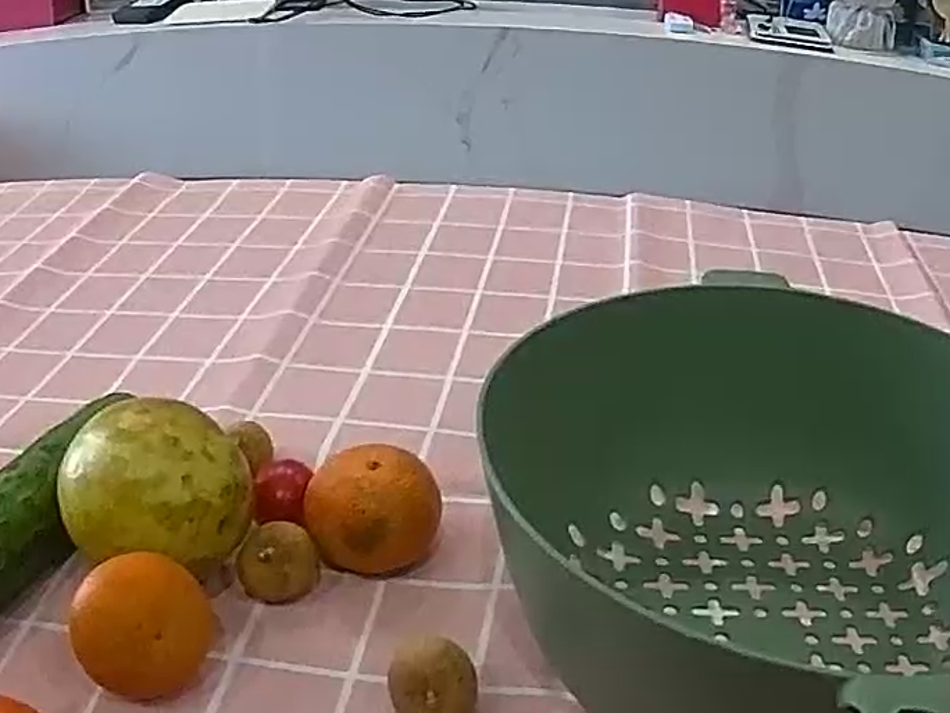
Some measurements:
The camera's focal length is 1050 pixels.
(1) If the camera were centred on the orange @ (142, 620) and should pan to centre the small brown fruit @ (428, 677), which pan direction would be an error, left or right?
Solution: left
(2) For an arm entering from the right edge of the camera's view, which of the orange @ (142, 620) or the small brown fruit @ (428, 677) is first in line?
Solution: the small brown fruit
(3) Which image direction, right or left, takes a centred tool away from the red cherry tomato @ (281, 482)?
Solution: right
